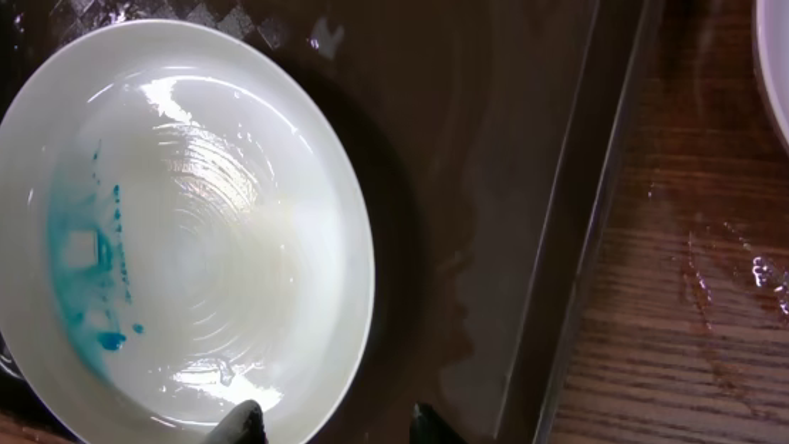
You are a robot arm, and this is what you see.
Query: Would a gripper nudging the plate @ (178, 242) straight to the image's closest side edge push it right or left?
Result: left
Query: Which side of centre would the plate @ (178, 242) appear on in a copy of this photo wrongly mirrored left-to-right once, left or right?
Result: right
